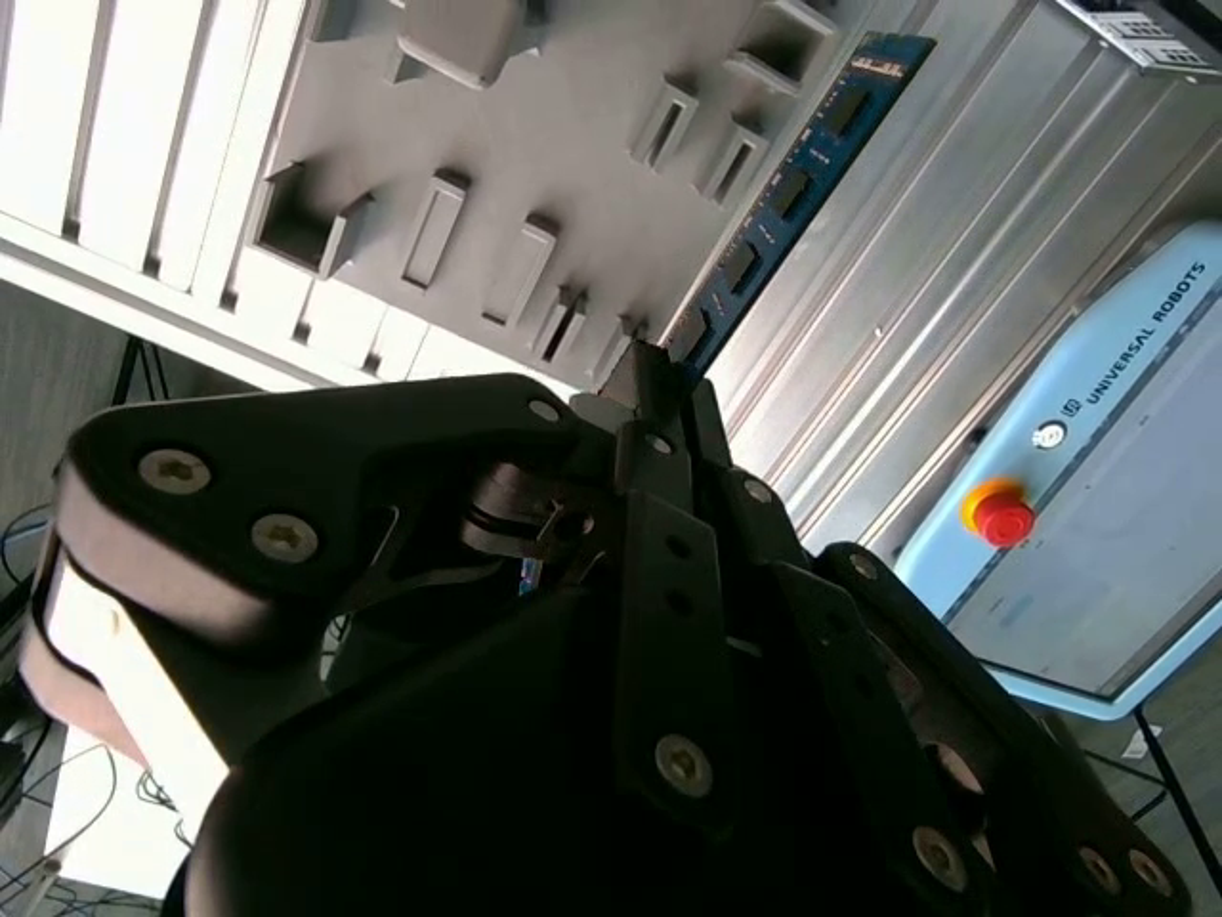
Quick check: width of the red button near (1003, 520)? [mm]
30 millimetres

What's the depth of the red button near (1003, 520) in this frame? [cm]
40.1 centimetres

